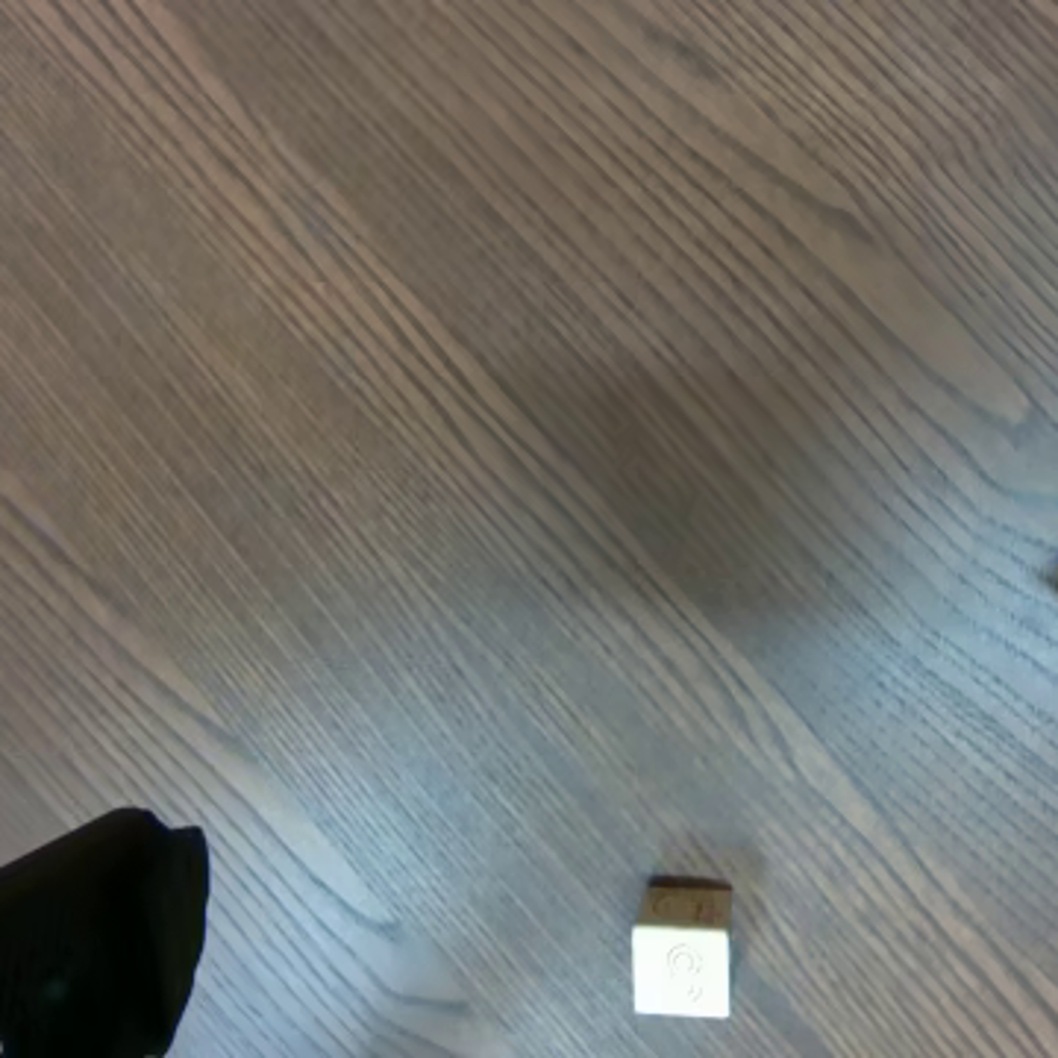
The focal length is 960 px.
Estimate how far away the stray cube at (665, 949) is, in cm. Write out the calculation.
True span ≈ 3.0 cm
Edge pixels: (632, 948), (726, 951)
Span in pixels = sqrt((726 - 632)^2 + (951 - 948)^2) = 94 px
Distance = focal length * true span / span in pixels = 960 * 3.0 / 94 = 30.6 cm
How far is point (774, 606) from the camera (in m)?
0.315
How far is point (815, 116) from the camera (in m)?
0.299
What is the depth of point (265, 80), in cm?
32.6
